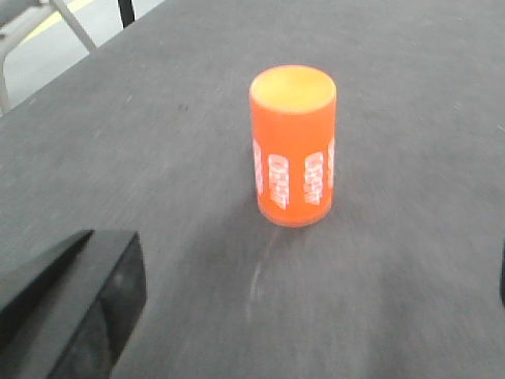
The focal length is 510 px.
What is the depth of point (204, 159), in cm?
32.0
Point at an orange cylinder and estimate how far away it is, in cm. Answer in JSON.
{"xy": [293, 97], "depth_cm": 24.3}
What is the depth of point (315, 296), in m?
0.246
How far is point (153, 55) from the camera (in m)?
0.424
